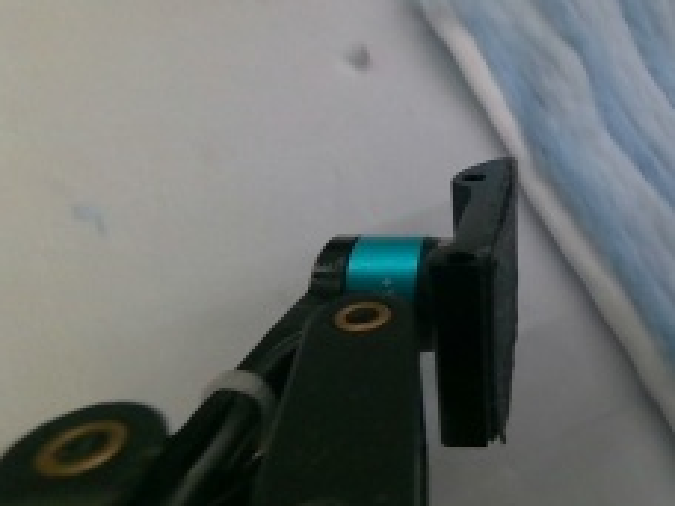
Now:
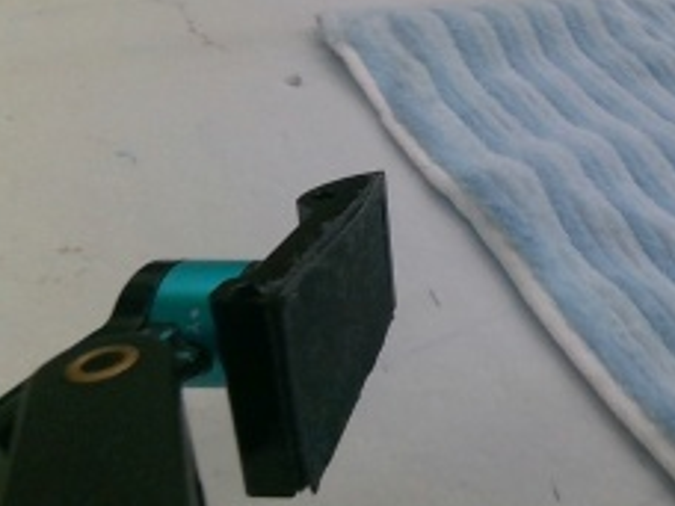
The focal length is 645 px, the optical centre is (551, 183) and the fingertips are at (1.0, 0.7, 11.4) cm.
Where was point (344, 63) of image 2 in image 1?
[451, 54]
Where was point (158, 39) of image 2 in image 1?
out of view
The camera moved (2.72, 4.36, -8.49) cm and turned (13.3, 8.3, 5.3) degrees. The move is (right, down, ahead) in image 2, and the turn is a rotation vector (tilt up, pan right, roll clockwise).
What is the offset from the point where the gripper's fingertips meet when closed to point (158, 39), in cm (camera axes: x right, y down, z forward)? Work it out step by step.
Same point in image 1: out of view, so can't triangulate
Estimated depth ≈ 22.1 cm
Right of the camera = (x - centre x) * depth / focal length = (158 - 551) * 22.1 / 645 = -13.5 cm
Down from the camera = (y - centre y) * depth / focal length = (39 - 183) * 22.1 / 645 = -4.9 cm
From the fingertips = (right, down, depth) - fingertips = (-13.5, -4.9, 22.1) - (1.0, 0.7, 11.4) = (-14.5, -5.6, 10.7) cm
Would closing now pinch that exact spot? no
